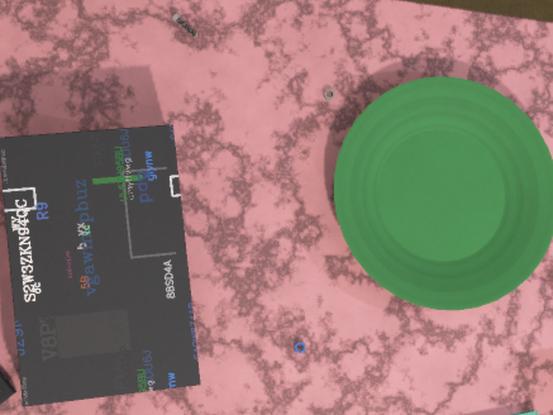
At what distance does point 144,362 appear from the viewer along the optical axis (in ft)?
2.75

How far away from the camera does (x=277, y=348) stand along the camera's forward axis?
3.022 ft

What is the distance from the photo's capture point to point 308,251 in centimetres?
93.8

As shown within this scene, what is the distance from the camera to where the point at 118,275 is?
843mm

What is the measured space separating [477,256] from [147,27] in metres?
0.39

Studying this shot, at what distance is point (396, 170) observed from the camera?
3.149 ft

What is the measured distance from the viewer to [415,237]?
3.131ft

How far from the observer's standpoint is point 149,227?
85.3 centimetres

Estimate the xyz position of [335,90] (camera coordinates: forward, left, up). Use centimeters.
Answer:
(96.4, -5.8, 11.4)

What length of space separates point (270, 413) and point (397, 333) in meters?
0.14

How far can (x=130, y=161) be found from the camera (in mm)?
858

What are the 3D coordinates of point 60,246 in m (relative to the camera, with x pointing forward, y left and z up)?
(0.838, 0.184, -0.033)

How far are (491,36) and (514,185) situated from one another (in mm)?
154

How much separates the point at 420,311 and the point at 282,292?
13.7 cm

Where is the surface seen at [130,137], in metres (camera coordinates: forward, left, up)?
(0.860, 0.127, 0.061)

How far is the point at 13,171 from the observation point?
83.9cm
